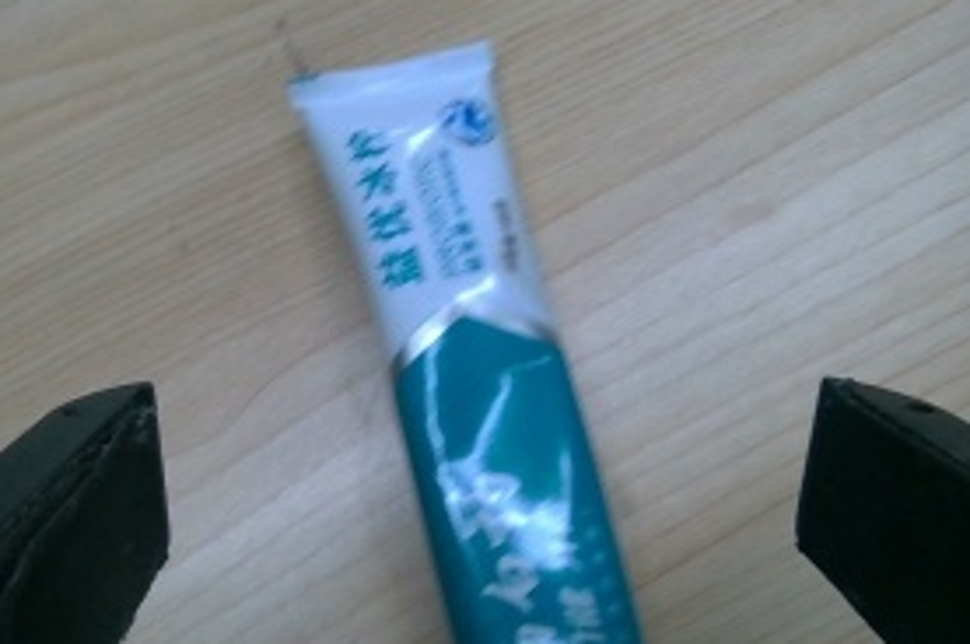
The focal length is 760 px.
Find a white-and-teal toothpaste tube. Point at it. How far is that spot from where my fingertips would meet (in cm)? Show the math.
Where the fingertips would meet: pixel (468, 425), depth ≈ 11.4 cm
White-and-teal toothpaste tube: pixel (404, 117), depth ≈ 16.4 cm
Forward = object depth - fingertip depth = 16.4 - 11.4 = 5.0 cm
Right of the fingertips ≈ -0.9 cm
Down from the fingertips ≈ -6.3 cm
Straight-line distance = √(forward² + right² + down²) = √(5.0² + (-0.9)² + (-6.3)²) = 8.1 cm
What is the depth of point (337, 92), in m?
0.17
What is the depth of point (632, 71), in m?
0.17
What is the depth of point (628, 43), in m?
0.18
